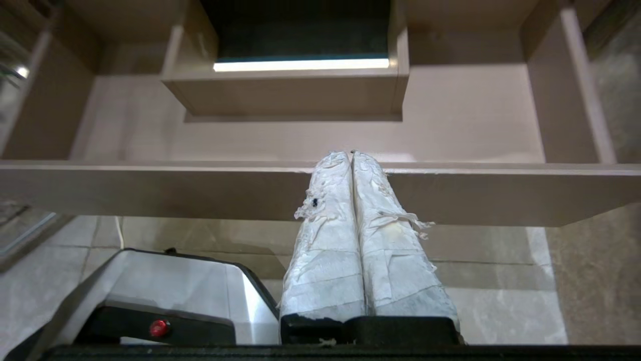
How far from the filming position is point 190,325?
50.0 cm

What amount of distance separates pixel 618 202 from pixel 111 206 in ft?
2.384

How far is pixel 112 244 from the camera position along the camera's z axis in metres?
0.814

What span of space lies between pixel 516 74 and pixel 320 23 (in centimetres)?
41.3

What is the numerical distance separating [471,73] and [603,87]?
0.717 feet

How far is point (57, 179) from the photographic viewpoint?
42.0cm

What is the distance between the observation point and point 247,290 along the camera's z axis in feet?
1.708

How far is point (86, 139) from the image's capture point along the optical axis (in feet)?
2.092

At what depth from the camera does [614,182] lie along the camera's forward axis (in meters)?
0.344

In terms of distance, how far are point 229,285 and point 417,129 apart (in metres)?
0.420

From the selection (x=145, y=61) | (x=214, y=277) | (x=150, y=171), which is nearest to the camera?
(x=150, y=171)

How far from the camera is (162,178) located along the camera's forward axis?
1.313ft

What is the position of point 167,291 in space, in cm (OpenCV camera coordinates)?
(-25.2, 18.1, 52.3)

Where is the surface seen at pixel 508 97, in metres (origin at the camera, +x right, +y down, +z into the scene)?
(0.341, -0.153, 0.583)

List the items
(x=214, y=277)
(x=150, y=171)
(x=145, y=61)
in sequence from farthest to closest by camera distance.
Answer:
(x=145, y=61)
(x=214, y=277)
(x=150, y=171)

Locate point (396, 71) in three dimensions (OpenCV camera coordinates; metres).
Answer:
(0.115, -0.166, 0.490)

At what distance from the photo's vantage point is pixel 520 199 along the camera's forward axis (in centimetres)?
40.3

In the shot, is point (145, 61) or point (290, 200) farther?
point (145, 61)

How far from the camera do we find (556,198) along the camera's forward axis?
39.5 centimetres

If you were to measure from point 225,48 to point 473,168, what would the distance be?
23.56 inches

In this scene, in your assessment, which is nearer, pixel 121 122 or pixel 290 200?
pixel 290 200

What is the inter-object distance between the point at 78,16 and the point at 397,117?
662mm

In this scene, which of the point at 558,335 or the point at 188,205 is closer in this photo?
the point at 188,205
